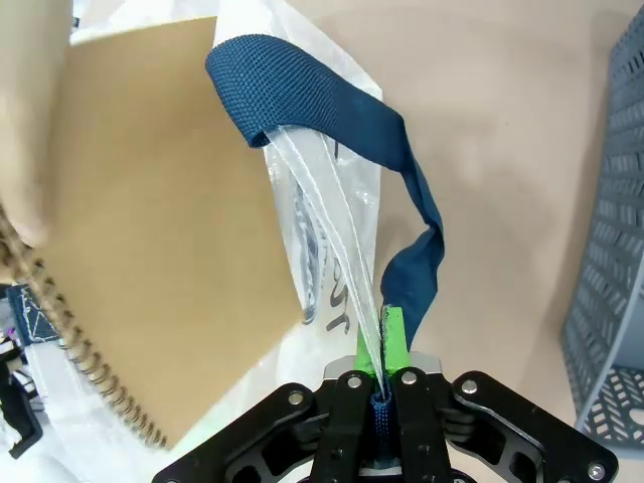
1. What is the true 3D distance from the surface at <595, 28> to the surface at <522, 368>?
They're about 33.1cm apart.
2. Which one is less deep in the scene, the surface at <452, 407> or the surface at <595, 28>?
It looks like the surface at <452, 407> is nearer.
3. From the camera, how far is the surface at <515, 321>?
Depth: 29.1cm.
4. Any idea how far the surface at <452, 407> is from the surface at <520, 286>?
About 23.5cm apart.
5. Tell me if the surface at <522, 368> is nearer to the camera than 38cm. (yes/no)
yes
